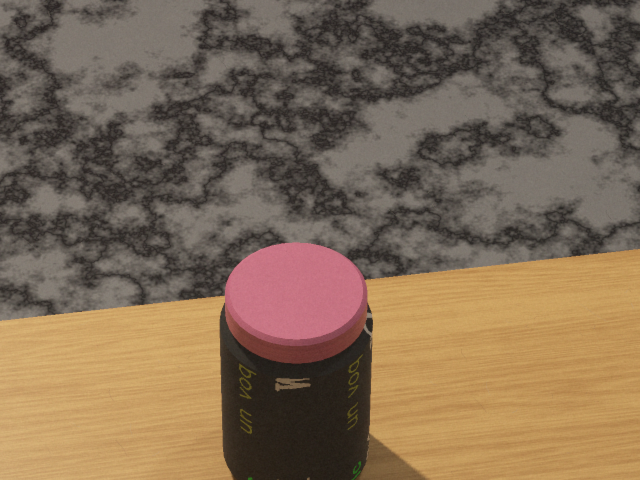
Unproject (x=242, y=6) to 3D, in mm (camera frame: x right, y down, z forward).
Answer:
(-69, -207, 2413)

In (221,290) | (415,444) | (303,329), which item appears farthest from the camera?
(221,290)

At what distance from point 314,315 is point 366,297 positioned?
0.084 feet

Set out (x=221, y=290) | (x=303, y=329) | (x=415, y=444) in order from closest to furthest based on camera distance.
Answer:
(x=303, y=329), (x=415, y=444), (x=221, y=290)

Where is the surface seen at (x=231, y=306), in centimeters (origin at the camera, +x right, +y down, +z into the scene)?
(-3.8, 2.9, 116.7)

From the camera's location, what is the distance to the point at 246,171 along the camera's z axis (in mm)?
2265

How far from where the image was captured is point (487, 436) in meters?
1.26

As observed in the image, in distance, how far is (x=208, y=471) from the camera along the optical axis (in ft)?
4.08

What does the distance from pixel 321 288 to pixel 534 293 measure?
0.18m

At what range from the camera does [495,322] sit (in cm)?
131.1

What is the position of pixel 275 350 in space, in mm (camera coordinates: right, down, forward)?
(-19, 47, 1157)

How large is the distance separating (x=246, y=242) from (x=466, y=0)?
0.36m

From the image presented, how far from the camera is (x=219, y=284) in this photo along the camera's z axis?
217.3cm

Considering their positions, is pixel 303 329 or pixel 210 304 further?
pixel 210 304

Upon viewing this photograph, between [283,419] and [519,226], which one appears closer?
[283,419]

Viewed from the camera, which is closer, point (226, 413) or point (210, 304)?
point (226, 413)

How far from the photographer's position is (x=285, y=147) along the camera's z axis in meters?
2.29

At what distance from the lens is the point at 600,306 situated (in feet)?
4.33

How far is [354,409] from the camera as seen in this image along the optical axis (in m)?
1.20

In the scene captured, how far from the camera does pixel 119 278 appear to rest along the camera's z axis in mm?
2177

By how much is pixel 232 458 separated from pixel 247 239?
0.99 metres

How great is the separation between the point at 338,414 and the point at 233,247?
101.8 cm

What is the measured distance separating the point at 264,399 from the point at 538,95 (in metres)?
1.19
